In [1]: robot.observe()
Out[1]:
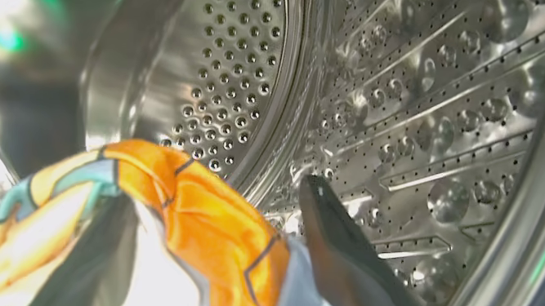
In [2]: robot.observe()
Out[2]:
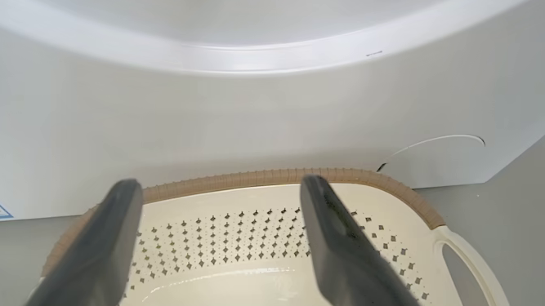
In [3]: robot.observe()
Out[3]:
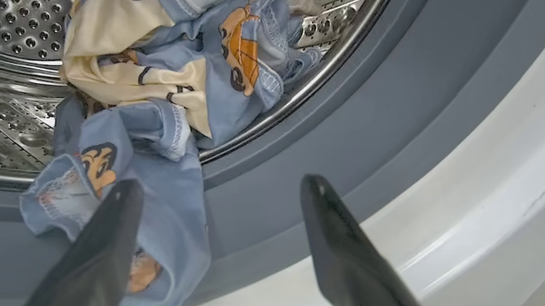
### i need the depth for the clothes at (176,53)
24.3 cm

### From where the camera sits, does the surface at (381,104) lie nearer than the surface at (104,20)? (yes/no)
yes

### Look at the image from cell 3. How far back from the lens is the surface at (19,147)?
36.3 cm

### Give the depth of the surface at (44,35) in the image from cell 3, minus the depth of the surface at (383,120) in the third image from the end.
11.8 cm

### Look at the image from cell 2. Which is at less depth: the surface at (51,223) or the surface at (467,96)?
the surface at (467,96)

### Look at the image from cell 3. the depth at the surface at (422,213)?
21.4 cm

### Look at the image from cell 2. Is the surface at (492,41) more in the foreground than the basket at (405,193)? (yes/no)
yes

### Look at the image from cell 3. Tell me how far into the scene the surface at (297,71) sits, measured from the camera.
25.2 cm

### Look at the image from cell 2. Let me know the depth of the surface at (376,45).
26.0 cm

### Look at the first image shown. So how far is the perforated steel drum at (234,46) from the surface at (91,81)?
12.8 cm

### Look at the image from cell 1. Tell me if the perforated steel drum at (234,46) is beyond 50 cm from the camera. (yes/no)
no

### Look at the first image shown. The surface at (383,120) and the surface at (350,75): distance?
5.3 cm

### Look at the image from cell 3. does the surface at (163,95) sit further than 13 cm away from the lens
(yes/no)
yes

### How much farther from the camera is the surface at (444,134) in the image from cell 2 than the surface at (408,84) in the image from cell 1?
8.5 cm

